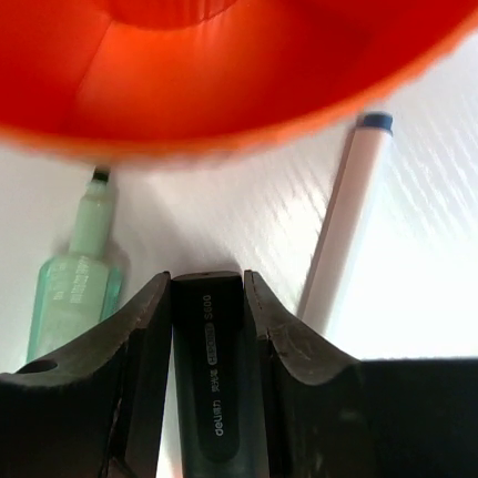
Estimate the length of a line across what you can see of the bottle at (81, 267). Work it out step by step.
Real size: about 2.4 cm
Edges: (46, 262), (120, 273)
Apparent size = sqrt((120 - 46)^2 + (273 - 262)^2) = 75 px
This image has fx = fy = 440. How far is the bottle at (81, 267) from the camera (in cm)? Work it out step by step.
Distance = focal length * real size / apparent size = 440 * 2.4 / 75 = 14.1 cm
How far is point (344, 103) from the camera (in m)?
0.064
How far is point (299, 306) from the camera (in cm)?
16.0
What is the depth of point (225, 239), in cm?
15.7
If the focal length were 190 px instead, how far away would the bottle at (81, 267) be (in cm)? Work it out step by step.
Distance = focal length * real size / apparent size = 190 * 2.4 / 75 = 6.1 cm
